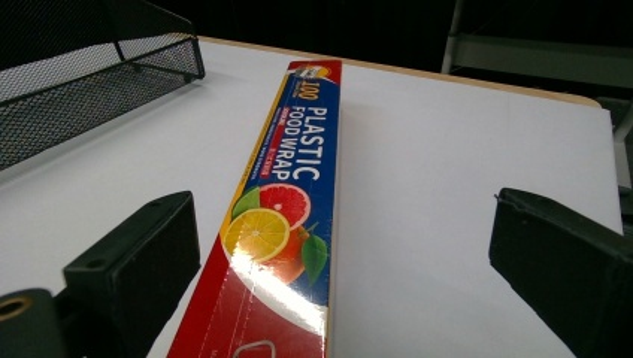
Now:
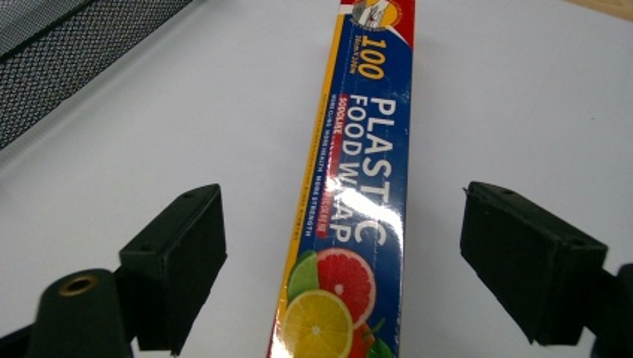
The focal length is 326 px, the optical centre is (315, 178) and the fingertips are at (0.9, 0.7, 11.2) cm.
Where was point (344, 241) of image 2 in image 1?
[284, 179]
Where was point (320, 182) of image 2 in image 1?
[265, 150]
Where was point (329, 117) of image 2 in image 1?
[275, 118]
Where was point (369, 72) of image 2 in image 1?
[307, 96]
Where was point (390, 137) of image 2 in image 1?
[322, 125]
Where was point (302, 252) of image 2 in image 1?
[247, 188]
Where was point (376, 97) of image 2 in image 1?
[312, 107]
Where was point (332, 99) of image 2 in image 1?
[277, 109]
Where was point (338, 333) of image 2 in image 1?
[275, 233]
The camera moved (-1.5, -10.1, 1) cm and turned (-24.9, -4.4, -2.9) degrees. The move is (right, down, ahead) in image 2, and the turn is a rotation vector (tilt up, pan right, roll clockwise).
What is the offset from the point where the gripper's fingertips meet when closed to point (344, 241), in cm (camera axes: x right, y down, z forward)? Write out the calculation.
Match in image 1: (284, 179)
Lens distortion: small
Corrected for the turn = (284, 179) rotated by (24.9, 4.4, 2.9) degrees = (312, 27)
Parallax in y = 27 − 241 = -214 px
Pixels from centre = 27 − 178 = -151 px
Depth = (focal length × move down − pixels from centre × move ahead) / parallax = (326 × (-10.1) − (-151) × 1) / (-214) = (-3292.6 − (-151)) / (-214) = -3141.6 / (-214) = 14.7 cm
Right of the camera = (x − centre x) × depth / focal length = (344 − 315) × 14.7 / 326 = 1.3 cm
Down from the camera = (y − centre y) × depth / focal length = (241 − 178) × 14.7 / 326 = 2.8 cm
Offset = (right, down, depth) − fingertips = (1.3, 2.8, 14.7) − (0.9, 0.7, 11.2) = (0.4, 2.1, 3.5) cm
Would the fingertips close on that exact spot? no
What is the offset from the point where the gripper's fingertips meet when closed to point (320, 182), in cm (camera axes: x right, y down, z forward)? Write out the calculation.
Match in image 1: (265, 150)
Lens distortion: small
Corrected for the turn = (265, 150) rotated by (24.9, 4.4, 2.9) degrees = (291, -10)
Parallax in y = -10 − 182 = -192 px
Pixels from centre = -10 − 178 = -188 px
Depth = (focal length × move down − pixels from centre × move ahead) / parallax = (326 × (-10.1) − (-188) × 1) / (-192) = (-3292.6 − (-188)) / (-192) = -3104.6 / (-192) = 16.2 cm
Right of the camera = (x − centre x) × depth / focal length = (320 − 315) × 16.2 / 326 = 0.2 cm
Down from the camera = (y − centre y) × depth / focal length = (182 − 178) × 16.2 / 326 = 0.2 cm
Offset = (right, down, depth) − fingertips = (0.2, 0.2, 16.2) − (0.9, 0.7, 11.2) = (-0.7, -0.5, 5.0) cm
Would the fingertips close on that exact spot? no
